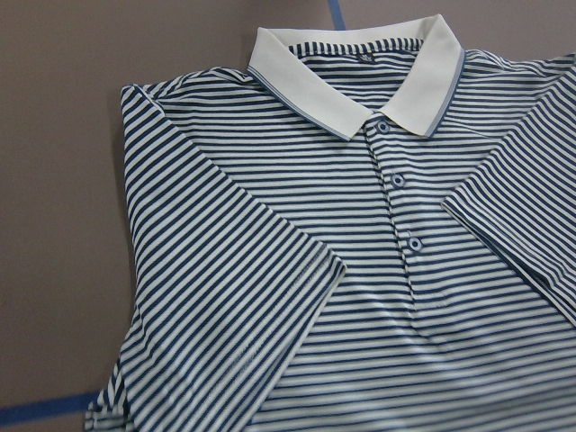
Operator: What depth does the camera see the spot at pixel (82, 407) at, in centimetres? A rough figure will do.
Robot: 24 centimetres
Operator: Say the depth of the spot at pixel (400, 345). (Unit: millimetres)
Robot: 273 millimetres
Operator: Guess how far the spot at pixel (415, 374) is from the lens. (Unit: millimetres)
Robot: 267 millimetres
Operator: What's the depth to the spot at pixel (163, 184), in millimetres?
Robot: 288 millimetres
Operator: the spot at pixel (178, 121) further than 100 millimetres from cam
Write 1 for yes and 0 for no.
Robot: 1
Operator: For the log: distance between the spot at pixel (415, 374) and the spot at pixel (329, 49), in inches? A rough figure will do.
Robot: 10 inches
